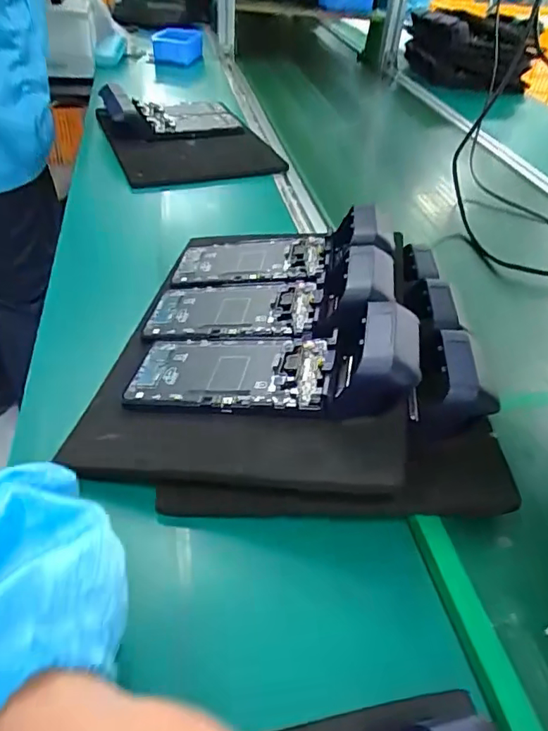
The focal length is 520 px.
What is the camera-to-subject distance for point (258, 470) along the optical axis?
341 mm

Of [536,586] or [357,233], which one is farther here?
[357,233]

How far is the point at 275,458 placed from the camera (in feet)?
1.14

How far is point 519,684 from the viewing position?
0.28m

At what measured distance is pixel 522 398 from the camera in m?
0.46

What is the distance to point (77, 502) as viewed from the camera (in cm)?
26.8

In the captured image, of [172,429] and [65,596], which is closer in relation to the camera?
[65,596]

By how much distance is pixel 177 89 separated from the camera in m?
1.09

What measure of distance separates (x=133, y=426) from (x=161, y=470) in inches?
2.06

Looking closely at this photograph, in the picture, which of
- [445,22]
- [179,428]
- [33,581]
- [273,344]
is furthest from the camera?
[445,22]

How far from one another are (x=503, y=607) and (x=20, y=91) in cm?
95.5

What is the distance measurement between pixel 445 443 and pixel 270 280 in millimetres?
223

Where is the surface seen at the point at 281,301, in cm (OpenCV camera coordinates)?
(0.7, -5.6, 45.8)

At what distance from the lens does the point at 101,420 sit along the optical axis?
39.9cm

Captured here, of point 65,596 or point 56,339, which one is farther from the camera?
point 56,339

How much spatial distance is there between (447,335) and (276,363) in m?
0.13

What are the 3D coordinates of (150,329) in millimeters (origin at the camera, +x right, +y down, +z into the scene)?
(-112, -32, 468)

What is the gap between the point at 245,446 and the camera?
0.36 meters

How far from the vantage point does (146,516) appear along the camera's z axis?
0.36 m

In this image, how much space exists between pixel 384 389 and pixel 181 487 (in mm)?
158

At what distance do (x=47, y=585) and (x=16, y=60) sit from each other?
841mm

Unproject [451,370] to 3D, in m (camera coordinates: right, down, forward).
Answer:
(0.128, 0.003, 0.372)

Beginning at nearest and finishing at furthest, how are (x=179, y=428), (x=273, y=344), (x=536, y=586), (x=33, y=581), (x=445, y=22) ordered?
(x=33, y=581), (x=536, y=586), (x=179, y=428), (x=273, y=344), (x=445, y=22)
